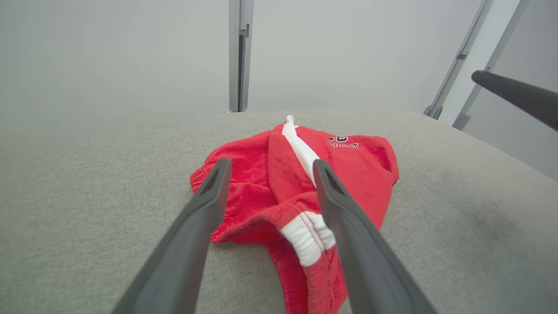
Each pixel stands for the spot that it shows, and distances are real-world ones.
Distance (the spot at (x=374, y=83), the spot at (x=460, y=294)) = 33.7 inches
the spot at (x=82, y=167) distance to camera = 9.3 inches
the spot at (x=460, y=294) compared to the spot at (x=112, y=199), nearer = the spot at (x=460, y=294)
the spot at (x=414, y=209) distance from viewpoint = 9.7 inches
